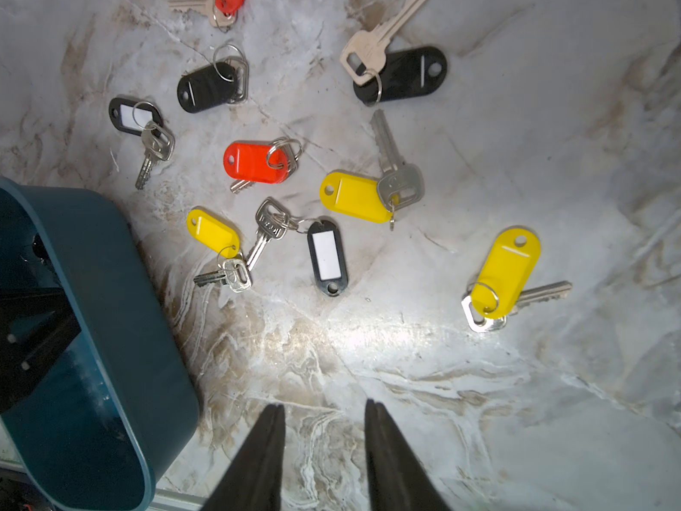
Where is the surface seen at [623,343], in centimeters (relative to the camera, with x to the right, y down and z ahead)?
(14.7, 4.3, 15.9)

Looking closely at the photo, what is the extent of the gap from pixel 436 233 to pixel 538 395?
4.21 inches

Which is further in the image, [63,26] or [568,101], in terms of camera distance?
[63,26]

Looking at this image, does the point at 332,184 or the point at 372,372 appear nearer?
the point at 332,184

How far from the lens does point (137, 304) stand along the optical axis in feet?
0.701

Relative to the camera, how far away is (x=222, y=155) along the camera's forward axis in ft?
0.645

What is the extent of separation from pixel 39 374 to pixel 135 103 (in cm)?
19.8

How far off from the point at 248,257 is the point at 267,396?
0.108 m

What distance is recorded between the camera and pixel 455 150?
15.9cm

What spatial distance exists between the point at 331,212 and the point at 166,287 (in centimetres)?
16.0

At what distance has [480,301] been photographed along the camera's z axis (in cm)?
16.9

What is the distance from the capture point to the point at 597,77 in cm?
13.8

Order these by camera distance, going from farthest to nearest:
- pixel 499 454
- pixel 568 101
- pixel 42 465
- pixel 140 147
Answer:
1. pixel 42 465
2. pixel 140 147
3. pixel 499 454
4. pixel 568 101

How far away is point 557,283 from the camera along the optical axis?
0.161 m

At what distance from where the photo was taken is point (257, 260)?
0.207 meters

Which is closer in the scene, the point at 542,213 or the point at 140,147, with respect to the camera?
the point at 542,213

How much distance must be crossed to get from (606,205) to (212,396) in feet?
0.979

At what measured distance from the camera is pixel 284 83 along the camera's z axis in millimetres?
175

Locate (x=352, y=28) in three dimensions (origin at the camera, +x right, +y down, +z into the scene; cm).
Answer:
(0.6, -11.7, 15.9)

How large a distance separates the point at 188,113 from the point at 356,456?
264 millimetres

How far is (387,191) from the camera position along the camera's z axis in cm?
17.0

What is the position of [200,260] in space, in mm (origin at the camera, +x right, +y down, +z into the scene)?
(-110, 3, 221)

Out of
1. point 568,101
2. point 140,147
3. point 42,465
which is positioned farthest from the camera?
point 42,465
